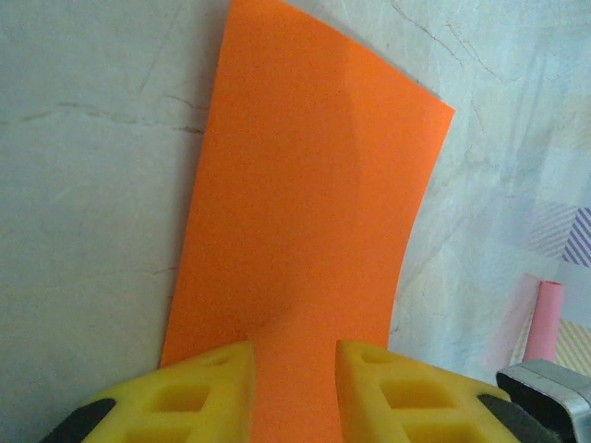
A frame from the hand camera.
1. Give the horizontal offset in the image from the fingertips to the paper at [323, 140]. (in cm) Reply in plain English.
To line the gripper up with the paper, it needs to move 0.8 centimetres right.
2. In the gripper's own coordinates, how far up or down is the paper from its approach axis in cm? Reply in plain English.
The TCP, moving up or down in the tool frame to center on the paper, needs to go 5.1 centimetres up.
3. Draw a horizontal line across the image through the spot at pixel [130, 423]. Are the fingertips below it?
No.
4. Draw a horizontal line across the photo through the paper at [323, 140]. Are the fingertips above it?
No.
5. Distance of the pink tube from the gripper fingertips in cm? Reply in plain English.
From the fingertips, the distance to the pink tube comes to 44.4 centimetres.
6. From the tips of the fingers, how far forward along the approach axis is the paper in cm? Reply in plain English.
Along the tool axis, the paper sits beyond the tool tip by 2.2 centimetres.
